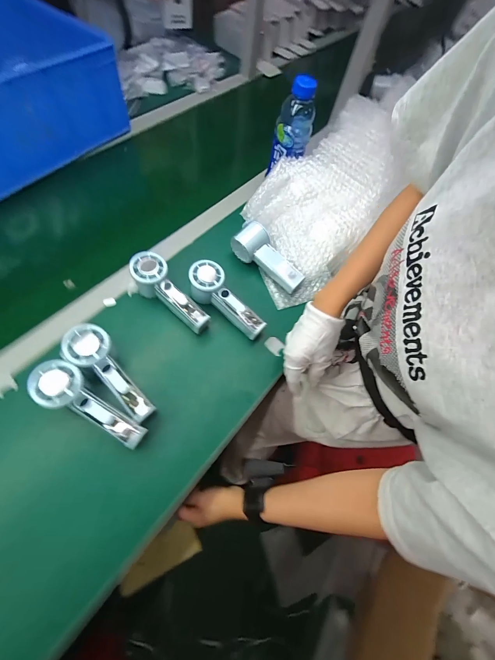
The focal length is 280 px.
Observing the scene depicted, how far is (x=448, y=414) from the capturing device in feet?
0.670

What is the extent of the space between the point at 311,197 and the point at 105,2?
2.644 ft

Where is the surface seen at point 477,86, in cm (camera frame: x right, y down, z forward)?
(18.4, -19.5, 22.0)

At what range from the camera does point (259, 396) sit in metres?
0.447

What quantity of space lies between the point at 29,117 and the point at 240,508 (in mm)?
881

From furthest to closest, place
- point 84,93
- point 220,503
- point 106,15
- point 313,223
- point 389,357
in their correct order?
point 106,15, point 84,93, point 313,223, point 220,503, point 389,357

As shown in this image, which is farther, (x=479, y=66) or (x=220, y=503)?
(x=220, y=503)

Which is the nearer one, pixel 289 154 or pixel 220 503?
pixel 220 503

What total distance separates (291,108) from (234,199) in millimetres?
192

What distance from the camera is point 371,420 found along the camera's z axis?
40.5 cm

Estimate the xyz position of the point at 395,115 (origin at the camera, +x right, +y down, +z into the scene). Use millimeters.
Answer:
(165, -240, 309)

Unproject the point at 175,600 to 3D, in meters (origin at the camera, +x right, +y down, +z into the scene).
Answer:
(-0.229, 0.862, 0.879)

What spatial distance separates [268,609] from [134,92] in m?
1.578

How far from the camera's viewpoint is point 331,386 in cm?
42.7

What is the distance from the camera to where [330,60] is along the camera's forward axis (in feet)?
3.831

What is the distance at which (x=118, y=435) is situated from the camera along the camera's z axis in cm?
35.8

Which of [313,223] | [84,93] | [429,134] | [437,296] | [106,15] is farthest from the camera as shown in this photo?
[106,15]

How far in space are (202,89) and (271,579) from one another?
1.575 metres

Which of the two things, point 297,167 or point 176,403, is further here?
point 297,167

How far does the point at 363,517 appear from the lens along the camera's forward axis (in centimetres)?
31.5

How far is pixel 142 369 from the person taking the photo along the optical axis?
433 millimetres

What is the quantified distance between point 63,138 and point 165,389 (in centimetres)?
65.9

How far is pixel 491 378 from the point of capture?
17.8 cm
